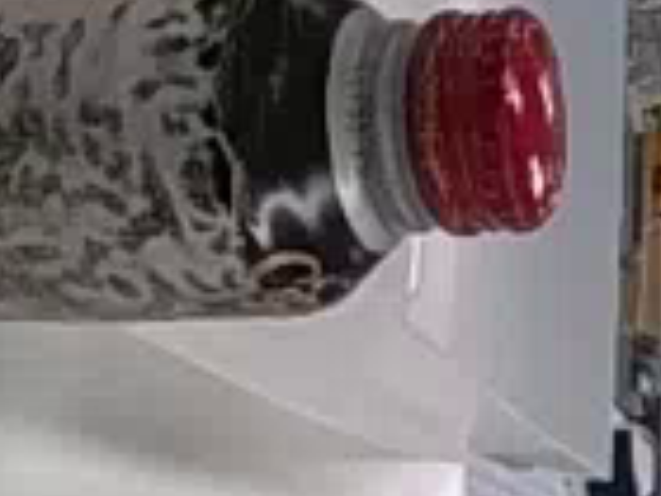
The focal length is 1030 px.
<question>between the point at x=30, y=484 and the point at x=276, y=314 which is further from camera</question>
<answer>the point at x=30, y=484</answer>
<question>Say the depth of the point at x=351, y=323.</question>
<answer>roughly 248 mm</answer>
<question>Could you estimate how far the point at x=545, y=144 is from the camera?</question>
<answer>roughly 168 mm</answer>
<question>Does the point at x=389, y=134 lie beyond 70 mm of the camera? Answer yes or no.</question>
<answer>yes</answer>
<question>I'm trying to tell which is farther from the camera, the point at x=68, y=432 or the point at x=370, y=134.</question>
<answer>the point at x=68, y=432</answer>
<question>how far between the point at x=545, y=144 and the point at x=351, y=323</question>
<answer>roughly 93 mm</answer>
<question>The point at x=30, y=484 and the point at x=389, y=134: distance?</question>
<answer>roughly 137 mm</answer>
